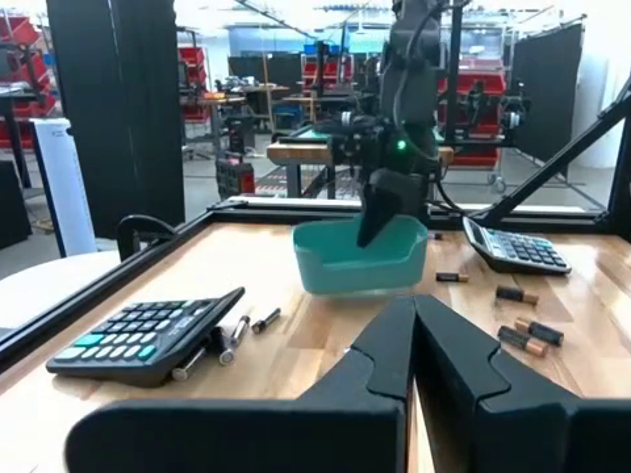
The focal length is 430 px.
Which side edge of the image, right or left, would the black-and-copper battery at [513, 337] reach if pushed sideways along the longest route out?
Left
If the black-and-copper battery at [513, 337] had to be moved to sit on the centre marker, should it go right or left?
Left
